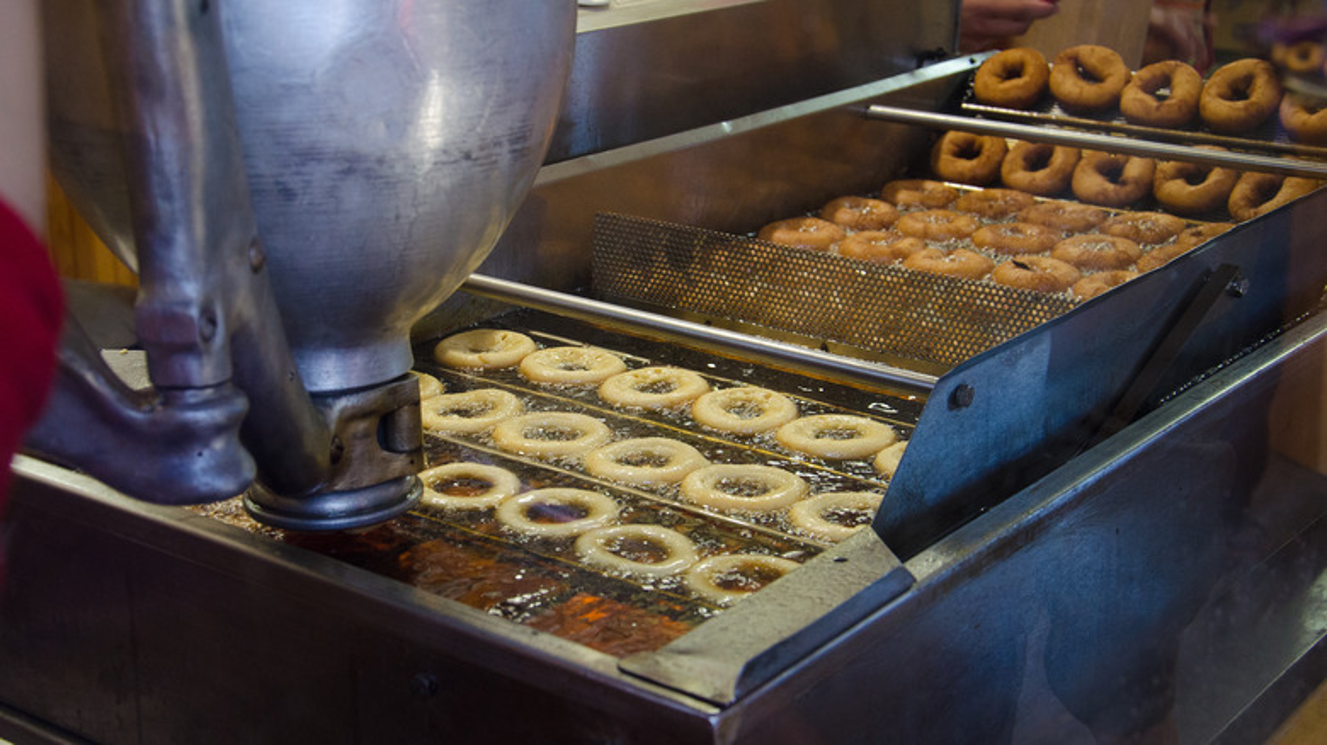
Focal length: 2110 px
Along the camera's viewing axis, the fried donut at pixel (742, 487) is 1.32 meters out.
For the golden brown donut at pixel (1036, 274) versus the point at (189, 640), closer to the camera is the point at (189, 640).
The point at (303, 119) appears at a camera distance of 0.94 meters.
